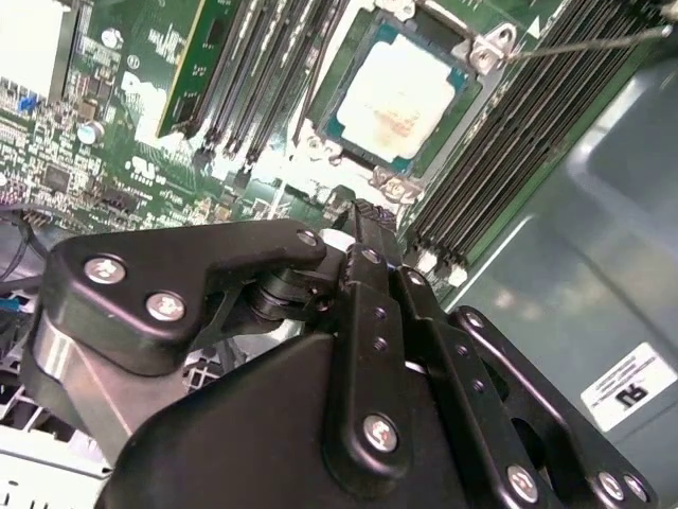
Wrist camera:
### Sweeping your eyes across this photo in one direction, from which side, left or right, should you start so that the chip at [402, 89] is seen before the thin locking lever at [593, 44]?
Left

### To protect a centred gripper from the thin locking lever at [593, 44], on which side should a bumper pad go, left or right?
Right

